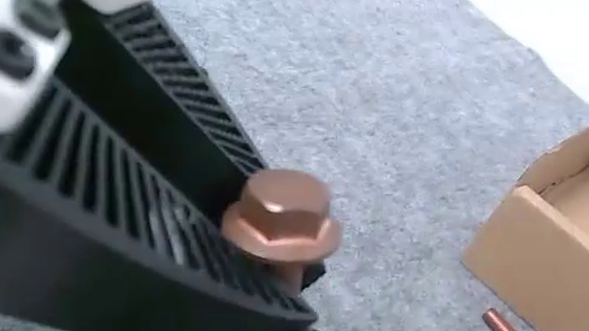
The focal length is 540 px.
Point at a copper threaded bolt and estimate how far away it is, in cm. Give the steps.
Position in the image: (281, 224)
Edges: (245, 186), (329, 254)
Apparent span = √((329 - 245)² + (254 - 186)²) = 108 px
Actual span ≈ 2.0 cm
Depth = focal length × actual span / apparent span = 540 × 2.0 / 108 = 10.0 cm
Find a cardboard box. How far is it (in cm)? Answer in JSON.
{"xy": [572, 248], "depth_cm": 27.5}
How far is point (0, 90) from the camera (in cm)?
5.5
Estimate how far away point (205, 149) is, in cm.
10.5
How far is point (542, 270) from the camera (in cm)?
29.4
